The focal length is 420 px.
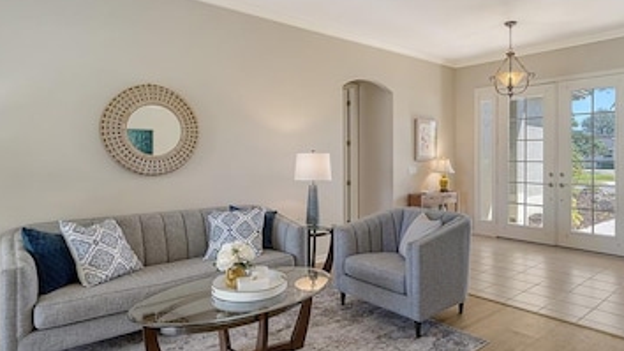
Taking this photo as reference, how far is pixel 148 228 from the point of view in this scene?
3.61 m

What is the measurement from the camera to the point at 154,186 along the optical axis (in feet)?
12.7

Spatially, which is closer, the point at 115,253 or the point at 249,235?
the point at 115,253

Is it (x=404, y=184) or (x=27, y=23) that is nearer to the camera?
(x=27, y=23)

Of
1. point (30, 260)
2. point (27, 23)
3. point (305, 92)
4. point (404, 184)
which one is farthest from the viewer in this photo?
point (404, 184)

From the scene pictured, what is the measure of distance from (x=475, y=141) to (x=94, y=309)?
18.3ft

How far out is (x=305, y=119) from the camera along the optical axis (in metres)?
4.84

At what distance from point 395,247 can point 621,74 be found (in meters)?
3.72

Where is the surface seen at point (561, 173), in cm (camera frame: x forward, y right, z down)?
(541, 346, -3)

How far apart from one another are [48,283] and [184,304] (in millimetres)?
1026

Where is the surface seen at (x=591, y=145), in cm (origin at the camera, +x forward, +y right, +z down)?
(507, 368, -39)

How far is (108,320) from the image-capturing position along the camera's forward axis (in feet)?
9.49

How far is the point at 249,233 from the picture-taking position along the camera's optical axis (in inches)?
147

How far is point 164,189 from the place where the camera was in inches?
155

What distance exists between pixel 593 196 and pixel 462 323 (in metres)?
3.25

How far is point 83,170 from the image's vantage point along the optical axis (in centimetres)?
357

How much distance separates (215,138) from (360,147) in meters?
2.91

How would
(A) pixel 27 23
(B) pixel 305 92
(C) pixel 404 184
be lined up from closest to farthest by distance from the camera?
(A) pixel 27 23 → (B) pixel 305 92 → (C) pixel 404 184

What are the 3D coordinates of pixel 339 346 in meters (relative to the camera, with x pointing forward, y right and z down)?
(2.94, 0.21, 1.16)

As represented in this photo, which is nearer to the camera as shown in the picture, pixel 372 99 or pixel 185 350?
pixel 185 350

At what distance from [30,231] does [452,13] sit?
4.18 metres

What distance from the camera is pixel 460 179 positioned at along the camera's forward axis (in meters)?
6.75

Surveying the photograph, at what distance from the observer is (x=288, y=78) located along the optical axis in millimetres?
4661
